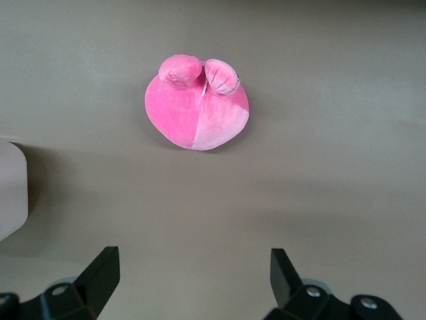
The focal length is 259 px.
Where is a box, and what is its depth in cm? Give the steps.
Pixel: (10, 190)
Opposite edges: (14, 144), (14, 231)
Span in pixels = 231 - 144 = 87 px
Physical span ≈ 17.6 cm
Depth = focal length * physical span / span in pixels = 259 * 17.6 / 87 = 52.4 cm
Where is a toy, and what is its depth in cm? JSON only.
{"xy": [196, 110], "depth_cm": 39.0}
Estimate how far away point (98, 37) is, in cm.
51.0
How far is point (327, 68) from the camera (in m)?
0.524
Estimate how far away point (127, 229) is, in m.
0.578
